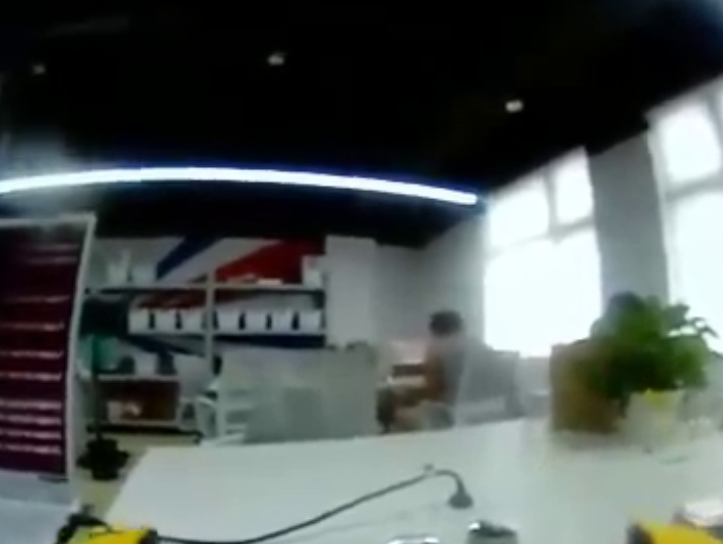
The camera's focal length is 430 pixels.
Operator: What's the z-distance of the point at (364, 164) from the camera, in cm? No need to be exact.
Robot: about 415 centimetres
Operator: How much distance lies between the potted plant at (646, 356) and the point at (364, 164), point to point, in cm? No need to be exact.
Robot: about 357 centimetres
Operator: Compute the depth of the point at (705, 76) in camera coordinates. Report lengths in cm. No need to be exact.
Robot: about 186 centimetres
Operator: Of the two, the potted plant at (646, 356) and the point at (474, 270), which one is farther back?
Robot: the point at (474, 270)
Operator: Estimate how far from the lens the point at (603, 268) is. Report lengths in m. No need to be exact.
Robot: about 2.82 metres
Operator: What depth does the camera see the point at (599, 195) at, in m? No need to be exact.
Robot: about 2.91 metres
